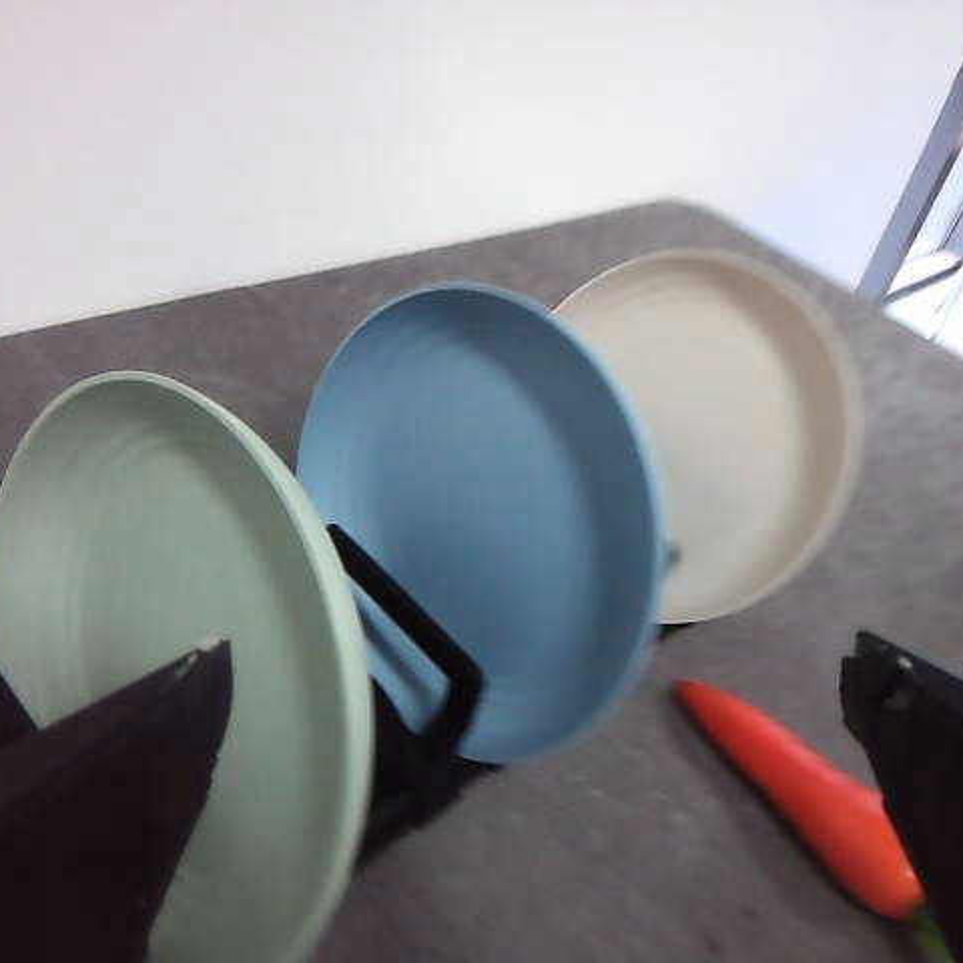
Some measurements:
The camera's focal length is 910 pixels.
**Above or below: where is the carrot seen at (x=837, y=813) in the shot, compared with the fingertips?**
below

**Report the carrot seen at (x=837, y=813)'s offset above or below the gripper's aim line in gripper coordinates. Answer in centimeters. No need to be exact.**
22 cm down

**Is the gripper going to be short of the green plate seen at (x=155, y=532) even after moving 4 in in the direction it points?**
yes

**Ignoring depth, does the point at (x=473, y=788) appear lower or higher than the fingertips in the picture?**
lower

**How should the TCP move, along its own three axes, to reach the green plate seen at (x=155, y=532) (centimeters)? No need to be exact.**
14 cm to the left, 6 cm down, 18 cm forward

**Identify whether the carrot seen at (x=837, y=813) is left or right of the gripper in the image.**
right

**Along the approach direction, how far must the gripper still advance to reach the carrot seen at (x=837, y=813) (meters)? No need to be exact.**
0.23 m

